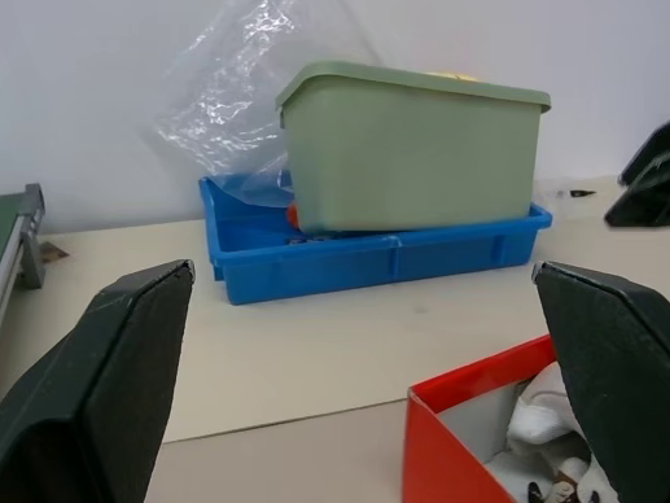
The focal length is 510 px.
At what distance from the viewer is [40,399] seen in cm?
5.9

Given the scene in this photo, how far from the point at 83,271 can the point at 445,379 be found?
0.430 metres

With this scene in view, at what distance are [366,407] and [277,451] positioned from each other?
7.3 centimetres

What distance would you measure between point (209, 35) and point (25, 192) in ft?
0.926

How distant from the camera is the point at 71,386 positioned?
60 millimetres

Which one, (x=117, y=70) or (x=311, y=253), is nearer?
(x=311, y=253)

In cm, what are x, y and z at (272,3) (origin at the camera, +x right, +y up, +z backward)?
(-7.5, 29.8, -60.6)

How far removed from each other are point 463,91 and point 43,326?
0.463m

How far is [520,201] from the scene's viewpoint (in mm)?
554

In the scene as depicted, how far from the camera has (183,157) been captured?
25.16 inches

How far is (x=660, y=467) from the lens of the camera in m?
0.068

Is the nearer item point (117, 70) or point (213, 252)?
point (213, 252)

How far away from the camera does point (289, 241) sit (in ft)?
1.939

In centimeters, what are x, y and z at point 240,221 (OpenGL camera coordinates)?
(-11.8, 3.8, -63.2)

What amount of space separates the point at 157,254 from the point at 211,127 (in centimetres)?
16.6

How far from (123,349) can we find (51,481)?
1.8cm

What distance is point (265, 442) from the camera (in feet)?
1.101

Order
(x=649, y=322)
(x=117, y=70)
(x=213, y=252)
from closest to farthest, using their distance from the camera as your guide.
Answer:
(x=649, y=322) < (x=213, y=252) < (x=117, y=70)

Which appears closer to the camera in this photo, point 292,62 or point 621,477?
point 621,477

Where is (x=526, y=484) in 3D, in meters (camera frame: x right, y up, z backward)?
(0.112, -0.136, -0.297)

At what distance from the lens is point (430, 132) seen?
0.510 m

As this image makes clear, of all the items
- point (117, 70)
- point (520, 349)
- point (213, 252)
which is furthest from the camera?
point (117, 70)

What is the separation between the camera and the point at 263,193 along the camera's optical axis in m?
0.597
